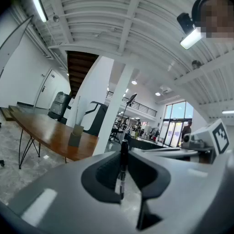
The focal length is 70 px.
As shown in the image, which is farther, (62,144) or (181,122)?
(181,122)

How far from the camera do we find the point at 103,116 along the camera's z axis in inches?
69.92

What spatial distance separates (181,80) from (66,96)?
394.9cm

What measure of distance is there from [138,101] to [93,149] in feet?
23.932

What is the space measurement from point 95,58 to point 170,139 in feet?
25.269

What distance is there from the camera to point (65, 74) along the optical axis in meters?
3.360

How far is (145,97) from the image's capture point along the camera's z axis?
7136mm

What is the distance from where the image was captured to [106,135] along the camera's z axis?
1342mm

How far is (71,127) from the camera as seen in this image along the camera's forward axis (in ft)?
2.890

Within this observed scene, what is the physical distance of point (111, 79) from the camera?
21.911ft

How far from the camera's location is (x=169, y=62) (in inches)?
47.56

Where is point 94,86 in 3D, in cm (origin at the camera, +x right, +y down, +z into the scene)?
(-75.7, -104.1, 218.2)

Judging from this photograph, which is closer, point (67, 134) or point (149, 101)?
point (67, 134)

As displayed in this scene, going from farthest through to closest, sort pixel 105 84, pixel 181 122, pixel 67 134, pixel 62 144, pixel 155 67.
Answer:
pixel 181 122, pixel 105 84, pixel 155 67, pixel 67 134, pixel 62 144

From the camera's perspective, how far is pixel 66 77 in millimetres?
3562

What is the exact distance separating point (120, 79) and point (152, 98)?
23.334 ft

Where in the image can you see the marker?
[122,171]

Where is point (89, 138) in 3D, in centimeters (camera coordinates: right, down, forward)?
(-33.5, 25.5, 78.9)
